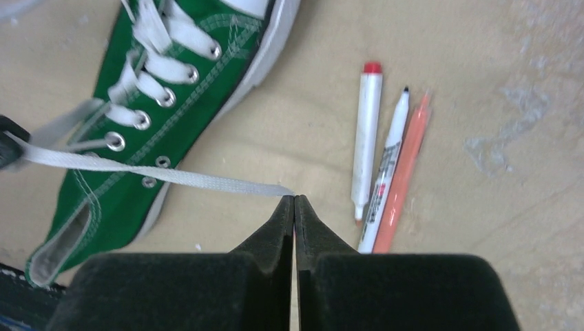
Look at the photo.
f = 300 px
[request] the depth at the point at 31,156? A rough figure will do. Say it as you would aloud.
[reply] twelve centimetres
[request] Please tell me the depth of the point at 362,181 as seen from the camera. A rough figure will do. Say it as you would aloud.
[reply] twenty centimetres
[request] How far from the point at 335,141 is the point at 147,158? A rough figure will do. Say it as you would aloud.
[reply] twelve centimetres
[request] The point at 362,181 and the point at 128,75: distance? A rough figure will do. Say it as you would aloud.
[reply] fifteen centimetres
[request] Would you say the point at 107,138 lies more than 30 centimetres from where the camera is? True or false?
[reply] false
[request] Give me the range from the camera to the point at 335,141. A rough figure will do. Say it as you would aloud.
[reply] twenty centimetres
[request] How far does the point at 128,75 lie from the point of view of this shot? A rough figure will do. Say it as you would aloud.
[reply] fifteen centimetres
